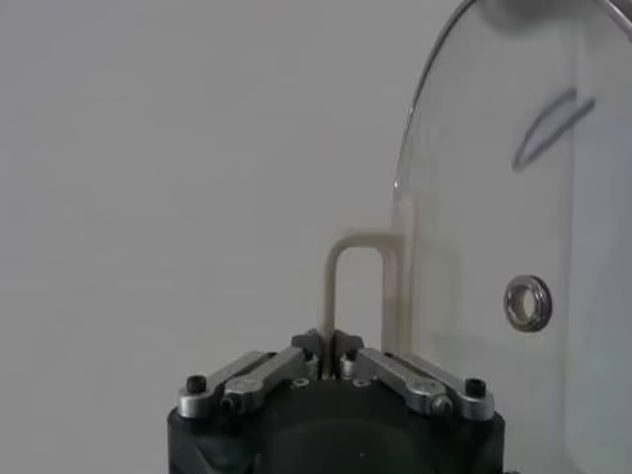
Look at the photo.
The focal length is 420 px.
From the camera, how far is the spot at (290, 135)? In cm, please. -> 51.7 centimetres
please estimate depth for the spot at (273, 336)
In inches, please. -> 20.8 inches
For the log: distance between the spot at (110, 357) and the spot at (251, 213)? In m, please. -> 0.260 metres
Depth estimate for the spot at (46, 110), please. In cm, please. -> 52.0 centimetres
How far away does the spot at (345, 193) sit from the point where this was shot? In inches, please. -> 20.5 inches
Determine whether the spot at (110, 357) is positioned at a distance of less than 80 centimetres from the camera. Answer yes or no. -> yes
